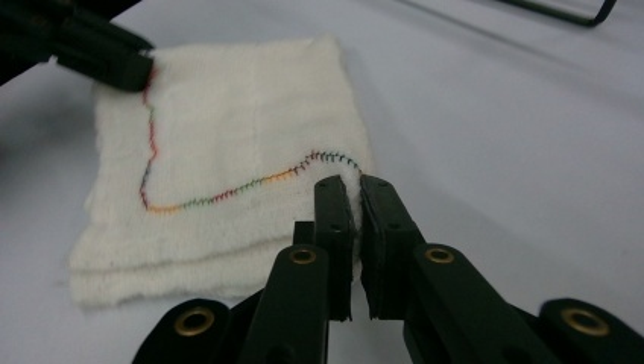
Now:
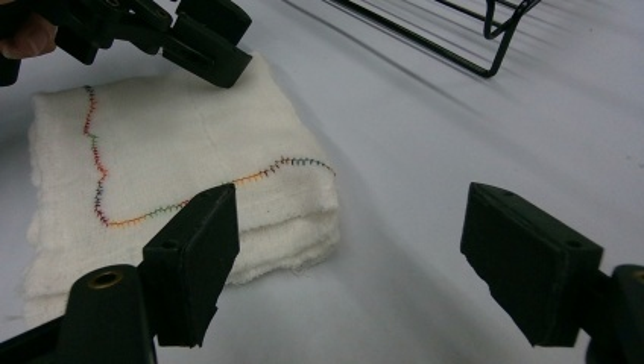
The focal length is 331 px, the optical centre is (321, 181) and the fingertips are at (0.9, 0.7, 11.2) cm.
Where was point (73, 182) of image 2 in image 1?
[127, 157]
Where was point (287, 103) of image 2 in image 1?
[346, 90]
